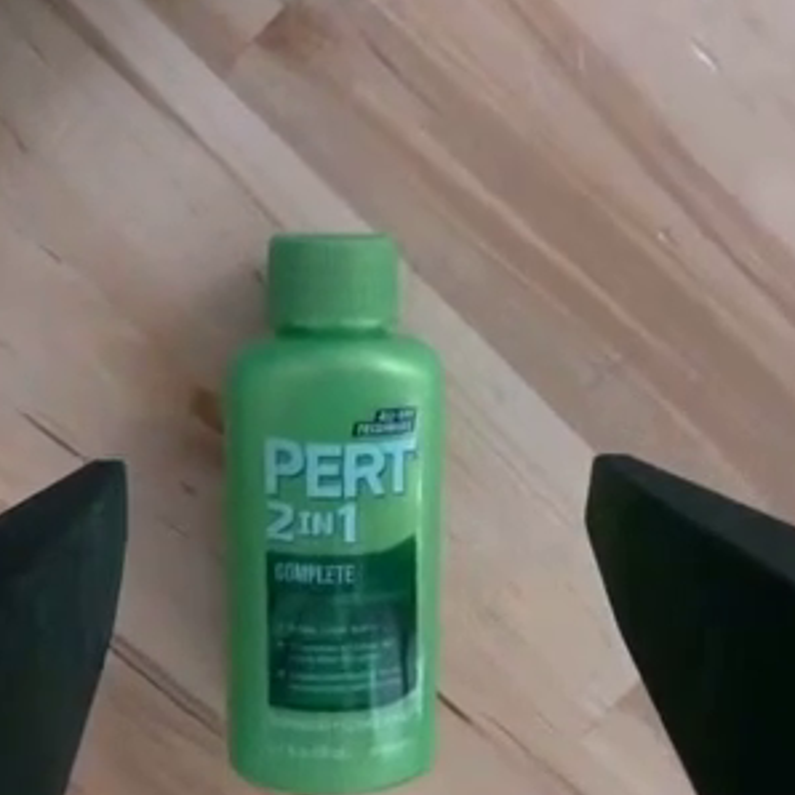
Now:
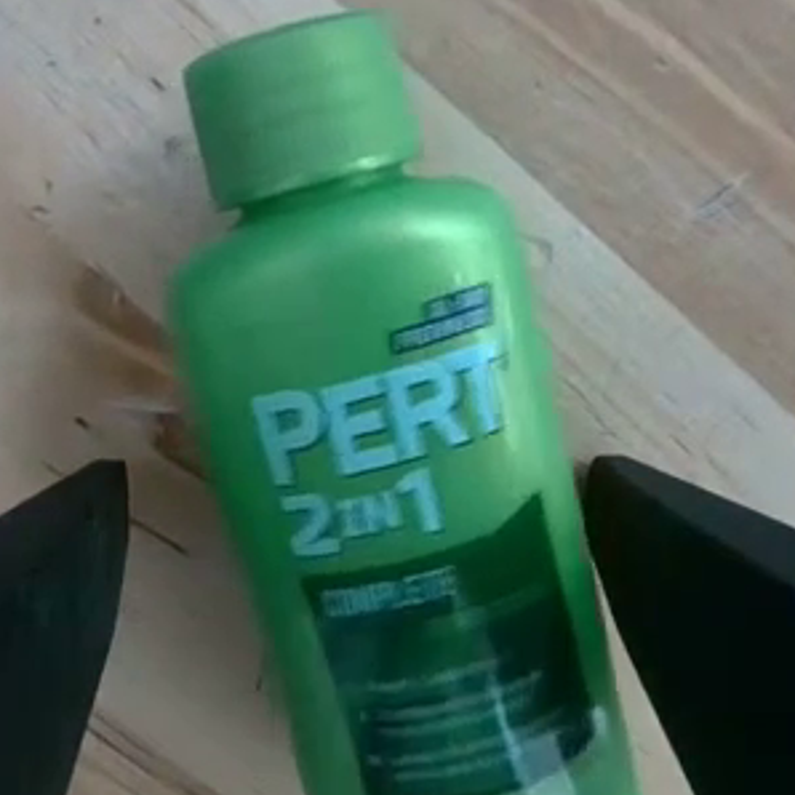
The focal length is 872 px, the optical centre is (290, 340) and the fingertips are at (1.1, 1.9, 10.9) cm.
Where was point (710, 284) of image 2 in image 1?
[598, 418]
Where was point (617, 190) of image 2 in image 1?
[542, 357]
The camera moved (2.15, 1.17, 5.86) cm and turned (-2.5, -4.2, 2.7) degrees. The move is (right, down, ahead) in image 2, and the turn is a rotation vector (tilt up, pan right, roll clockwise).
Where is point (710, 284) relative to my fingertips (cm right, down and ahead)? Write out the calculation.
Same point in image 1: (598, 418)
Lens distortion: small
Without the rotation = (598, 418) rotated by (2.5, 4.2, -2.7) degrees = (674, 365)
Disparity in y = 365 - 284 = 81 px
Pixels from centre = 365 - 340 = 25 px
Depth = (focal length * move down - pixels from centre * move ahead) / disparity = (872 * 1.17 - 25 * 5.86) / 81 = (1020.24 - 146.5) / 81 = 873.74 / 81 = 10.8 cm
Right of the camera = (x - centre x) * depth / focal length = (710 - 290) * 10.8 / 872 = 5.2 cm
Down from the camera = (y - centre y) * depth / focal length = (284 - 340) * 10.8 / 872 = -0.7 cm
From the fingertips = (right, down, depth) - fingertips = (5.2, -0.7, 10.8) - (1.1, 1.9, 10.9) = (4.1, -2.6, -0.1) cm
Would the fingertips close on that exact spot? no
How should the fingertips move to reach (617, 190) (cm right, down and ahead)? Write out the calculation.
Same point in image 1: (542, 357)
Lens distortion: small
Without the rotation = (542, 357) rotated by (2.5, 4.2, -2.7) degrees = (613, 305)
Disparity in y = 305 - 190 = 115 px
Pixels from centre = 305 - 340 = -35 px
Depth = (focal length * move down - pixels from centre * move ahead) / disparity = (872 * 1.17 - (-35) * 5.86) / 115 = (1020.24 - (-205.1)) / 115 = 1225.34 / 115 = 10.7 cm
Right of the camera = (x - centre x) * depth / focal length = (617 - 290) * 10.7 / 872 = 4.0 cm
Down from the camera = (y - centre y) * depth / focal length = (190 - 340) * 10.7 / 872 = -1.8 cm
From the fingertips = (right, down, depth) - fingertips = (4.0, -1.8, 10.7) - (1.1, 1.9, 10.9) = (2.9, -3.7, -0.2) cm
Would the fingertips close on that exact spot? no
